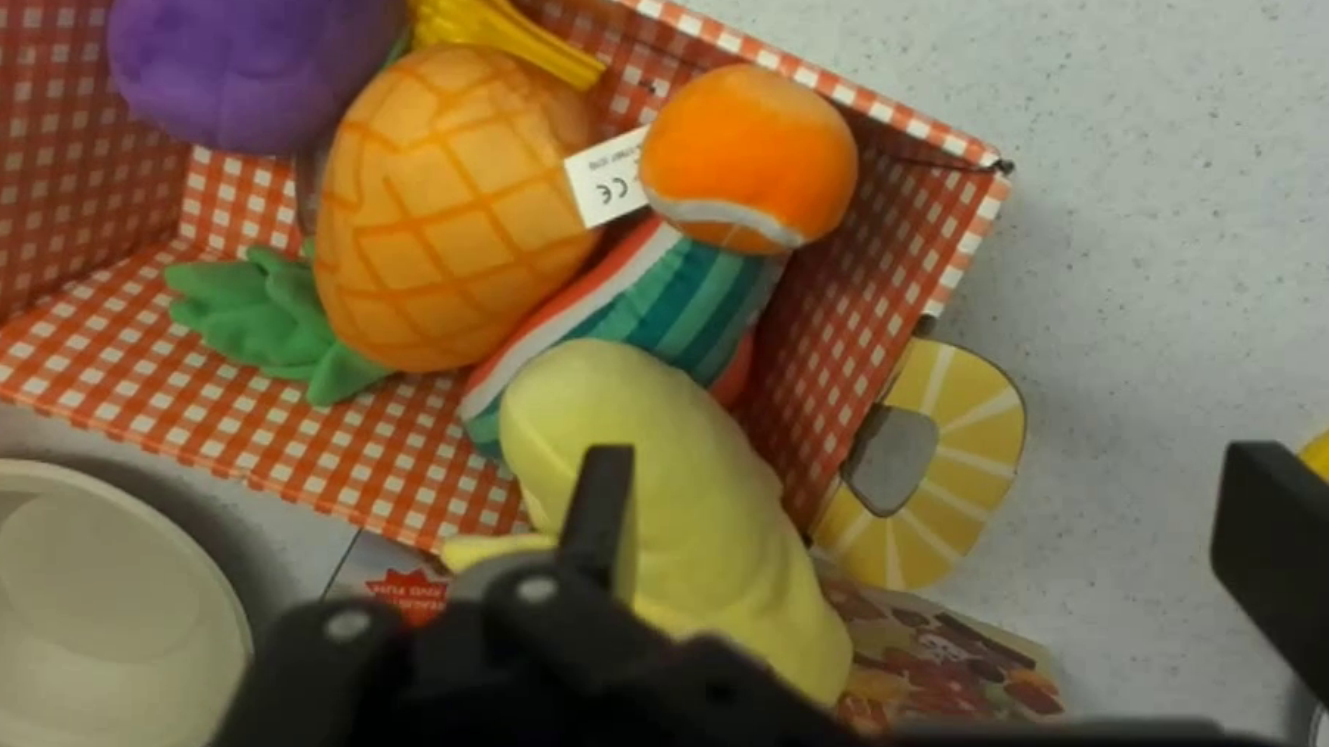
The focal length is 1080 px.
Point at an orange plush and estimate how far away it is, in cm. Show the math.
Pixel: (750, 153)
Edge pixels: (656, 116), (845, 211)
Span in the image = sqrt((845 - 656)**2 + (211 - 116)**2) = 212 px
Physical span ~ 5.0 cm
Distance = focal length * physical span / span in the image = 1080 * 5.0 / 212 = 25.5 cm
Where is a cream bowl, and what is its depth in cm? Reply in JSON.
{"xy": [50, 626], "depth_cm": 47.3}
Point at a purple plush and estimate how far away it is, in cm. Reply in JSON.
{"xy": [257, 22], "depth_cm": 29.6}
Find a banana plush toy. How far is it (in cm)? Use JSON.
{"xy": [706, 522], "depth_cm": 26.8}
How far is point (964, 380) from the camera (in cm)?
29.3
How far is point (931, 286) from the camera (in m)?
0.29
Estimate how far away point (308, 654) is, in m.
0.10
